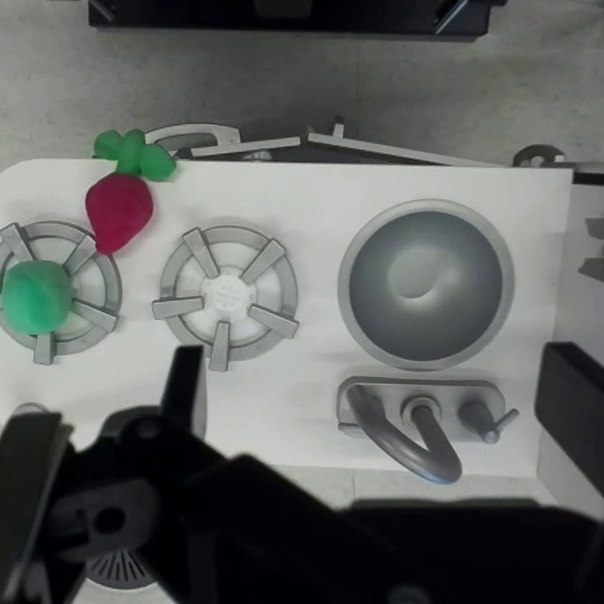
1. If only the left half of the picture were kept, would the green ball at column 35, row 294 be cropped out?
no
2. If the hand sits mid-frame, which side of it, left or right, has more room to spare because of the sink bowl at column 427, row 271?
left
3. With a single light equally far from each, which of the green ball or the sink bowl at column 427, row 271 would shade a bigger patch of the surface behind it?
the sink bowl
4. If this photo were rotated 360 degrees, which side would the green ball be on, right or left?
left
5. When resizing the outline of the green ball to match the sink bowl at column 427, row 271, would a scale factor below 1 be an error?
yes
